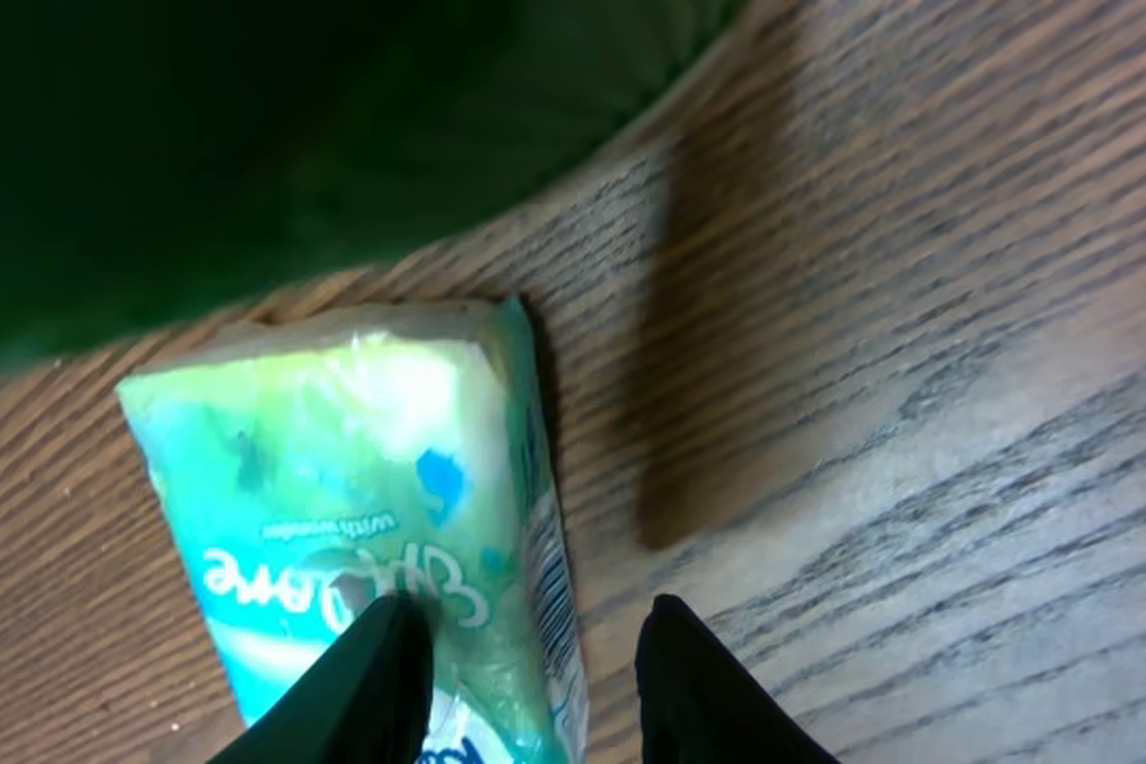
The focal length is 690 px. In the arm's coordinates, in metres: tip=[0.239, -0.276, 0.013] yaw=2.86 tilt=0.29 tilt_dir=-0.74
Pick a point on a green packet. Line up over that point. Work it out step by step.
Green packet: at (342, 436)
Going straight down, the gripper lands at: (504, 627)
Error right in the image: about -0.020 m
Error up in the image: about 0.029 m
Image right, in the arm's axes = (cos(yaw), sin(yaw)) = (cos(2.86), sin(2.86)) = (-0.961, 0.278)
Image up, in the arm's axes = (-sin(yaw), cos(yaw)) = (-0.278, -0.961)
Move = error right * image right + error up * image up = -0.020 * (-0.961, 0.278) + 0.029 * (-0.278, -0.961) = (0.011, -0.033) m
New position = tip + move = (0.239, -0.276) + (0.011, -0.033) = (0.250, -0.309) m
Length of the move = sqrt(0.011^2 + (-0.033)^2) = 0.035 m
Lined up before the move (within 0.02 m)? 0.035 >= 0.02, so no
